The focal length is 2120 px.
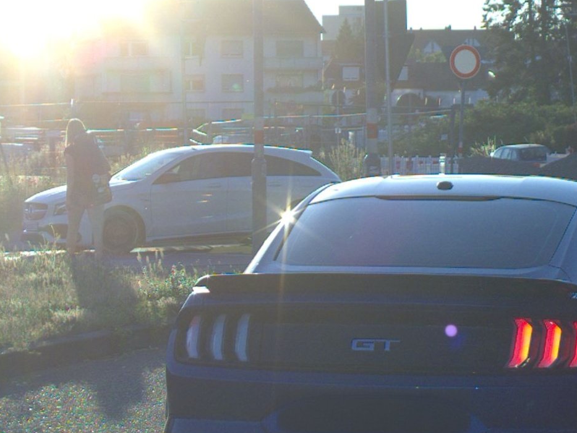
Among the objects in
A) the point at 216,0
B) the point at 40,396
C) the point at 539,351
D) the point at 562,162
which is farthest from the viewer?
the point at 562,162

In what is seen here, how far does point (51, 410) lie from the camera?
1258 centimetres

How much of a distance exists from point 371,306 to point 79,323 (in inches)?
343

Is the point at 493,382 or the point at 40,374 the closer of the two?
the point at 493,382

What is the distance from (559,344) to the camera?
7.08 m

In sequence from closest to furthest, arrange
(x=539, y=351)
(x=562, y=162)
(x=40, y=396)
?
(x=539, y=351) < (x=40, y=396) < (x=562, y=162)

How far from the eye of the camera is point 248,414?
23.5ft

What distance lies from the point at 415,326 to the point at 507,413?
415mm

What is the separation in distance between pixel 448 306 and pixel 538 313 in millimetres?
341

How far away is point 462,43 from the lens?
37313 mm

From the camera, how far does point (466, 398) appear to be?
712 centimetres

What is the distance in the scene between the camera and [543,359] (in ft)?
23.3

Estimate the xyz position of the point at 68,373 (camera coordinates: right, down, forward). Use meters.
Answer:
(-1.44, 1.02, 13.92)

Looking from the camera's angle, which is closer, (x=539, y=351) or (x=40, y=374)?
(x=539, y=351)

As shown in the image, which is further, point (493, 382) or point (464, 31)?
point (464, 31)

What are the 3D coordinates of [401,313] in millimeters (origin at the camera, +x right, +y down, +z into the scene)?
(396, 335, 7405)

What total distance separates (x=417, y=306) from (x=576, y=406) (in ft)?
2.42

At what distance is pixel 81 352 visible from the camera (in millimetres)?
14468

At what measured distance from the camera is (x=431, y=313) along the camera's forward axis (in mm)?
7468

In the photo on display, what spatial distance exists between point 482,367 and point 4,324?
9.30 metres

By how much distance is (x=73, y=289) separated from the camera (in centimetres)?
1885

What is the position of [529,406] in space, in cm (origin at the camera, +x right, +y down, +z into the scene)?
(80, 63, 708)

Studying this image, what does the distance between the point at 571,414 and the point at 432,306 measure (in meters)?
0.67
